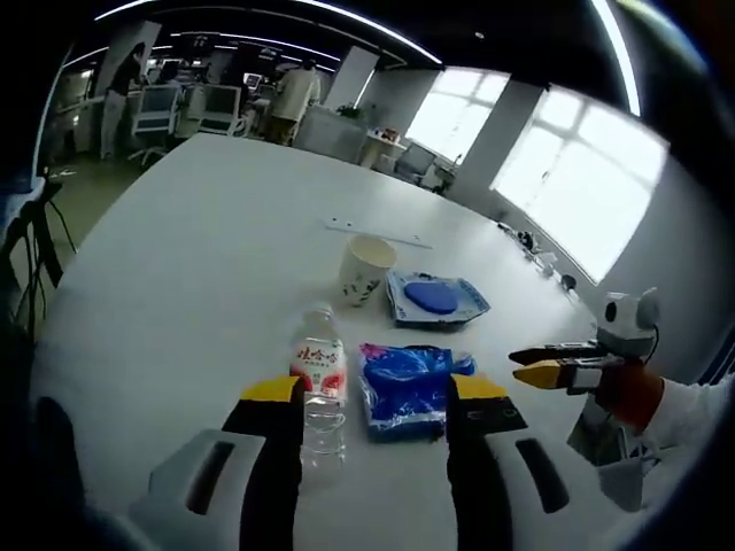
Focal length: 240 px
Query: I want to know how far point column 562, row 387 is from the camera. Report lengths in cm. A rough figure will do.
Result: Roughly 16 cm from the viewpoint.
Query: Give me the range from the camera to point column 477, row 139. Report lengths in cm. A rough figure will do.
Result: Close to 278 cm.
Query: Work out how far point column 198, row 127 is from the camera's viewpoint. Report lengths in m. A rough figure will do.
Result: It's 1.62 m away.
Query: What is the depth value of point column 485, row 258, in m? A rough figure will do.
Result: Approximately 0.76 m.
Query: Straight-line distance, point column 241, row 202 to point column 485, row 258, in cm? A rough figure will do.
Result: Best guess: 73 cm.
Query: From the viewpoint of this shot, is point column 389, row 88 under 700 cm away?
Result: Yes
